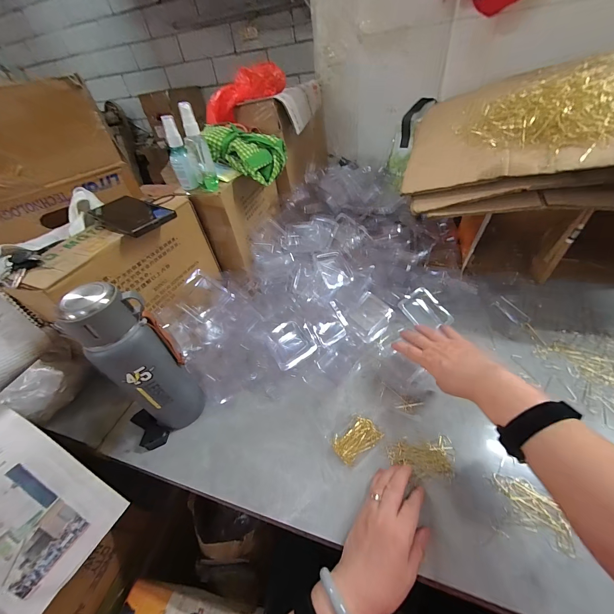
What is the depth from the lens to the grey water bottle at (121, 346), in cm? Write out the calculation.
Opposite edges: (74, 288), (197, 418)
Physical size across the view ≈ 26.2 cm
Size in the image = sqrt((197 - 74)^2 + (418 - 288)^2) = 179 px
Focal length ≈ 280 px
Depth = focal length * physical size / size in the image = 280 * 26.2 / 179 = 41.0 cm
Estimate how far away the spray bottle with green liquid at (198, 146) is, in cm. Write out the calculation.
Opposite edges: (181, 101), (214, 191)
Physical size across the view ≈ 17.2 cm
Size in the image = sqrt((214 - 181)^2 + (191 - 101)^2) = 96 px
Depth = focal length * physical size / size in the image = 280 * 17.2 / 96 = 50.2 cm
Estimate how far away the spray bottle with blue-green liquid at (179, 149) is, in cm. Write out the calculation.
Opposite edges: (162, 115), (192, 191)
Physical size across the view ≈ 15.1 cm
Size in the image = sqrt((192 - 162)^2 + (191 - 115)^2) = 82 px
Depth = focal length * physical size / size in the image = 280 * 15.1 / 82 = 51.6 cm
